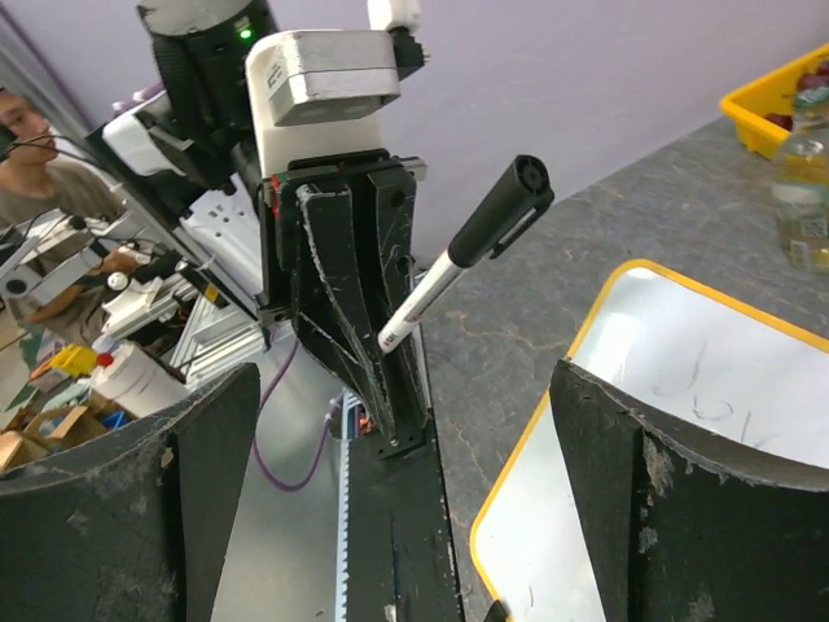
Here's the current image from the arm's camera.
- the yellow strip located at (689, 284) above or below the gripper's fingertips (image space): above
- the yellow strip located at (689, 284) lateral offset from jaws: 18 cm right
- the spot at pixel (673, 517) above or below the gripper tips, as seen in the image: below
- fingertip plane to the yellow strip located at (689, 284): 13 cm
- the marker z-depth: 12 cm
